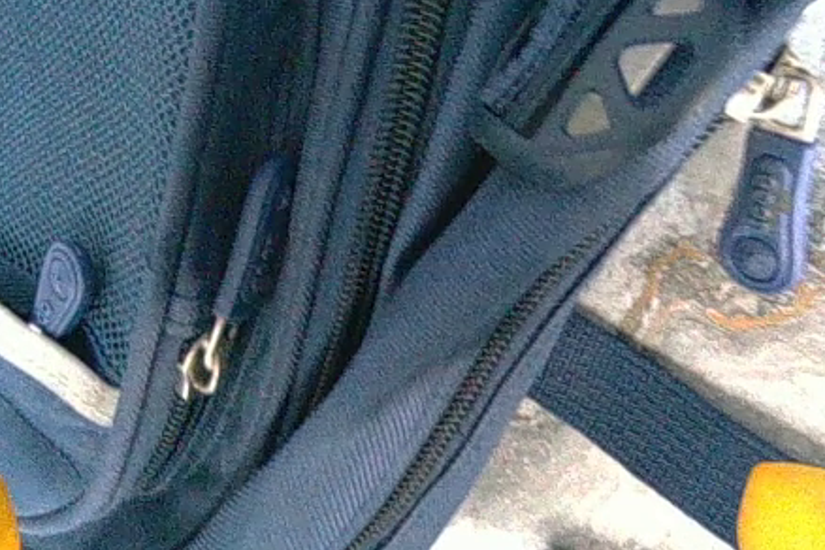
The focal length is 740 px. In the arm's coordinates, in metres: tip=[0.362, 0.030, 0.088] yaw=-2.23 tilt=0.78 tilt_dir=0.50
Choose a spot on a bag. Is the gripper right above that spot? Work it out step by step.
Bag: at (200, 193)
Where the gripper would land: (617, 361)
Error right in the image ~ -0.047 m
Error up in the image ~ 0.036 m
Image right, in the arm's axes = (cos(yaw), sin(yaw)) = (cos(-2.23), sin(-2.23)) = (-0.612, -0.790)
Image up, in the arm's axes = (-sin(yaw), cos(yaw)) = (0.790, -0.612)
Move = error right * image right + error up * image up = -0.047 * (-0.612, -0.790) + 0.036 * (0.790, -0.612) = (0.057, 0.015) m
Target = tip + move = (0.362, 0.030) + (0.057, 0.015) = (0.419, 0.045) m
Length of the move = sqrt(0.057**2 + 0.015**2) = 0.059 m
Lined up (within 0.02 m)? 0.059 >= 0.02, so no
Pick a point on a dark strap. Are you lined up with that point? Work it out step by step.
Dark strap: at (601, 385)
Where the gripper would land: (617, 361)
Error right in the image ~ -0.003 m
Error up in the image ~ -0.006 m
Image right, in the arm's axes = (cos(yaw), sin(yaw)) = (cos(-2.23), sin(-2.23)) = (-0.612, -0.790)
Image up, in the arm's axes = (-sin(yaw), cos(yaw)) = (0.790, -0.612)
Move = error right * image right + error up * image up = -0.003 * (-0.612, -0.790) + (-0.006) * (0.790, -0.612) = (-0.003, 0.006) m
Target = tip + move = (0.362, 0.030) + (-0.003, 0.006) = (0.359, 0.036) m
Length of the move = sqrt((-0.003)**2 + 0.006**2) = 0.007 m
Lined up (within 0.02 m)? 0.007 < 0.02, so yes
